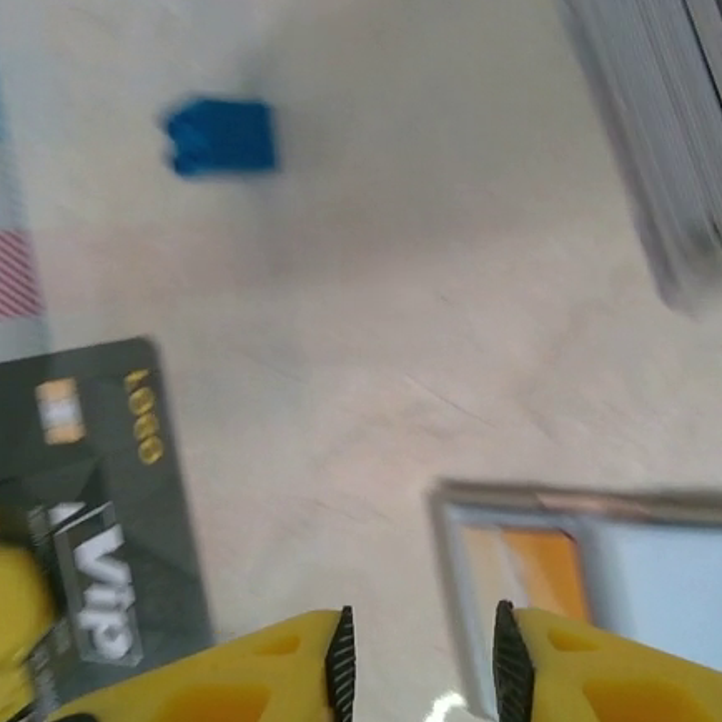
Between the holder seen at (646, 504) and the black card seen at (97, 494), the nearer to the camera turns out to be the black card.
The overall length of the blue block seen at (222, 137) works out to 49 millimeters.
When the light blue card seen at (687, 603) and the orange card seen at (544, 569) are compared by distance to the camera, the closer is the light blue card.
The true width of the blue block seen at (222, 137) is 33 millimeters.
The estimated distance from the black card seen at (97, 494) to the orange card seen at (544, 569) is 176 millimeters.
